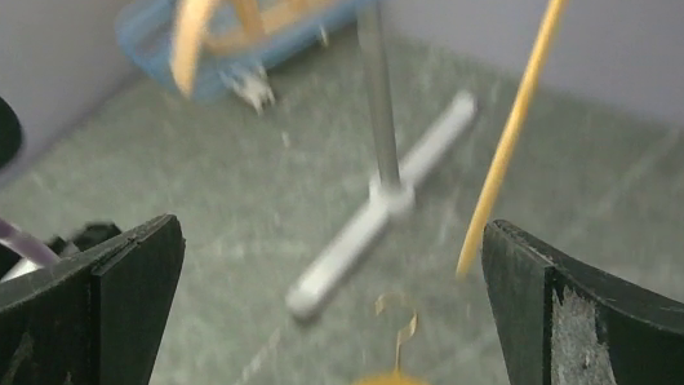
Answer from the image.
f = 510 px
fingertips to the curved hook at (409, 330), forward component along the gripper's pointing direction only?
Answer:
Around 13 cm forward.
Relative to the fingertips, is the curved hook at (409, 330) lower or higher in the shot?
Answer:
The curved hook at (409, 330) is lower in the shot.
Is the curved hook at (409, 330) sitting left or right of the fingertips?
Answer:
Right for the curved hook at (409, 330).
